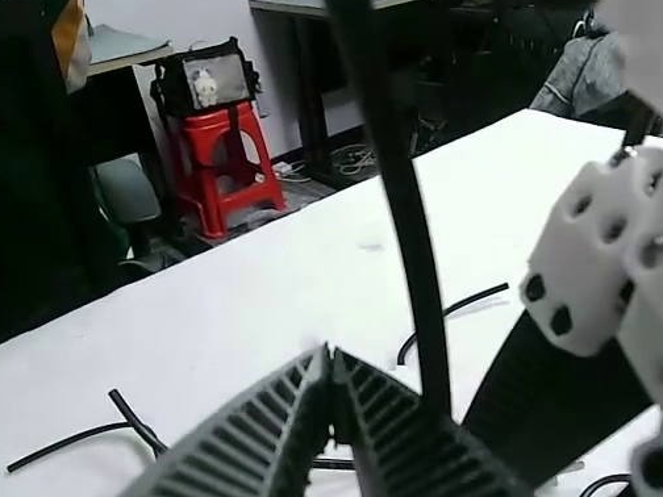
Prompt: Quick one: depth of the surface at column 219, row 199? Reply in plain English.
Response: The surface at column 219, row 199 lies at roughly 214.6 cm from the camera.

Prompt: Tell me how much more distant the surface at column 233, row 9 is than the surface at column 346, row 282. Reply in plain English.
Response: The depth gap between the surface at column 346, row 282 and the farther surface at column 233, row 9 is 189.5 cm.

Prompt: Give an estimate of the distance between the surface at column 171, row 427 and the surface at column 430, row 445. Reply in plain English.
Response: A straight line from the surface at column 171, row 427 to the surface at column 430, row 445 would be 31.7 cm long.

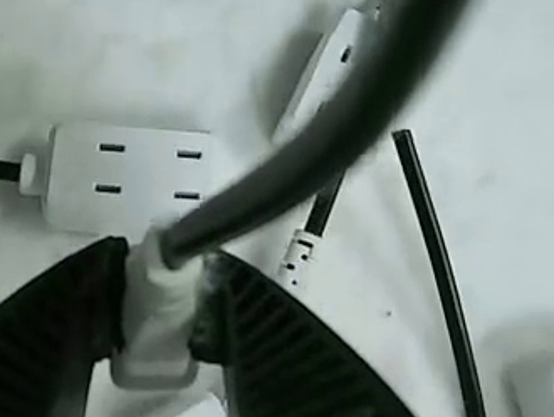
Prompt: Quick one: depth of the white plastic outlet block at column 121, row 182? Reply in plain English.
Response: The white plastic outlet block at column 121, row 182 lies at roughly 22.4 cm from the camera.

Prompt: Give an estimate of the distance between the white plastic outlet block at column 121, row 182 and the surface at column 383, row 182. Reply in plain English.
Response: A straight line from the white plastic outlet block at column 121, row 182 to the surface at column 383, row 182 would be 8.2 cm long.

